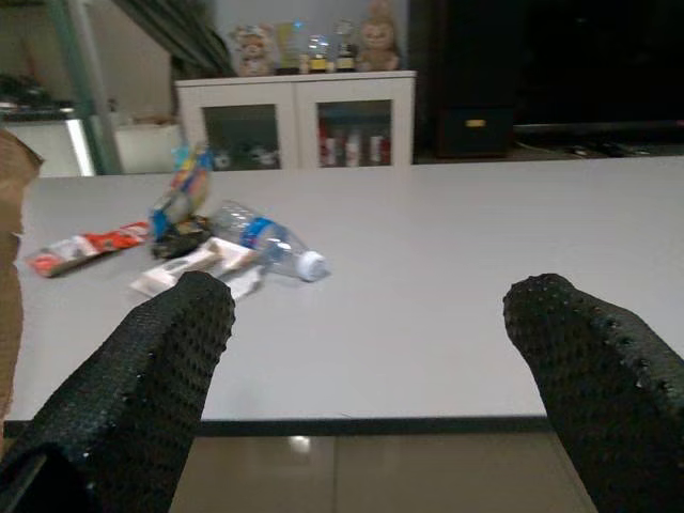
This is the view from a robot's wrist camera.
Input: Find the depth of the spot at (183, 408). In cm, please. Use a full sentence.
Output: In camera coordinates, the spot at (183, 408) has a depth of 7.5 centimetres.
Input: Depth of the spot at (140, 437) from the viewer, in cm? Use a full sentence.
Output: The spot at (140, 437) lies at roughly 6.3 centimetres from the camera.
Input: Where along the depth axis is the spot at (300, 160), counting from the camera, in cm? Use a full sentence.
Output: The distance between the lens and the spot at (300, 160) is 131.0 centimetres.
Input: Camera-to-spot at (76, 284) range, in cm? Use a full sentence.
Output: Judging by eye, the spot at (76, 284) is 45.3 centimetres from the camera.
Input: Which one is more in the foreground, the spot at (408, 323) or the spot at (340, 392)? Use a full sentence.
Output: In the comparison between the spot at (408, 323) and the spot at (340, 392), the closer to the camera is the spot at (340, 392).
Input: In this photo, does the spot at (394, 402) lie less than 60 centimetres from the point the shot was taken from?
Output: yes
